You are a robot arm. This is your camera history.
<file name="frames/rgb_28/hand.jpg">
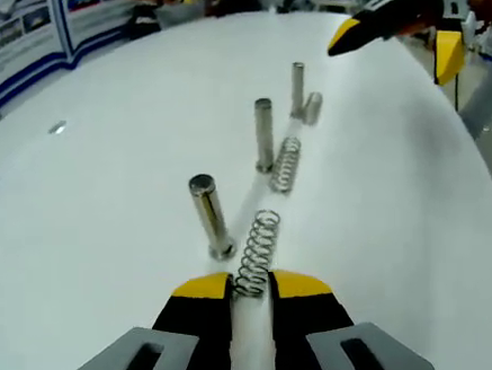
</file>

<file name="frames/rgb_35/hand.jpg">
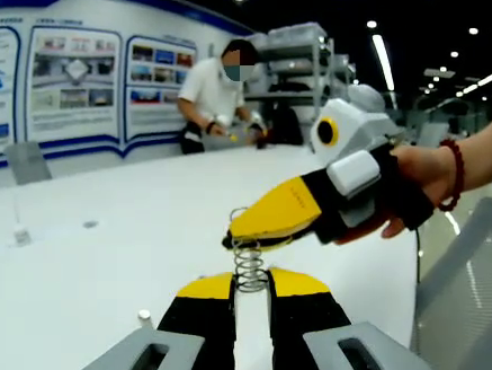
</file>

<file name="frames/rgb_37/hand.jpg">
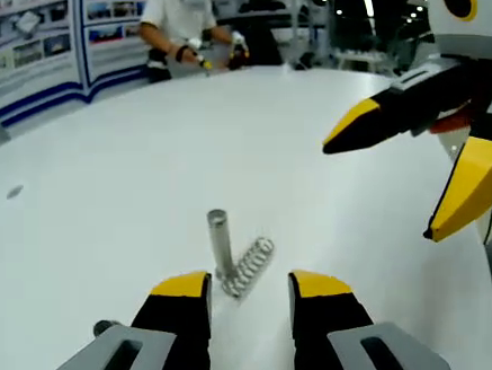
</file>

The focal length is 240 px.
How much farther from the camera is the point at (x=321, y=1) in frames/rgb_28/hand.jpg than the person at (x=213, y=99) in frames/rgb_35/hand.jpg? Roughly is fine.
93 inches.

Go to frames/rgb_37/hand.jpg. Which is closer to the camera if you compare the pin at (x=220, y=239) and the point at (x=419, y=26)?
The pin at (x=220, y=239).

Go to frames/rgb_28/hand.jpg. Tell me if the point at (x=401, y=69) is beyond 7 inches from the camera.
Yes.

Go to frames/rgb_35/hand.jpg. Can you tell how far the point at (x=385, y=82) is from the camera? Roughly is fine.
202 inches.

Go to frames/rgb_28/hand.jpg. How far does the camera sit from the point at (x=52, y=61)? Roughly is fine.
52 inches.

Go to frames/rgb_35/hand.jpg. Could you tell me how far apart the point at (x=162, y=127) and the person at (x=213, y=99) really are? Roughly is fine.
46 inches.

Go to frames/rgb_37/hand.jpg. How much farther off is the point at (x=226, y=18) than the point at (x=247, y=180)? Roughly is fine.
69 inches.

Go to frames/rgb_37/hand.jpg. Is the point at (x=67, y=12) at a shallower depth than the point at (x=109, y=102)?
No.

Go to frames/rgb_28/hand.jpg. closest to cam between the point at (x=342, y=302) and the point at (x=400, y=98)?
The point at (x=342, y=302).

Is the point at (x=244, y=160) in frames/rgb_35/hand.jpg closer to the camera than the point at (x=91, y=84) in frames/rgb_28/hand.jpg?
No.

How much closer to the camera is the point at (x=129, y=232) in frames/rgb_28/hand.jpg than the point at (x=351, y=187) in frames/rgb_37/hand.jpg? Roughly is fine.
4 inches.

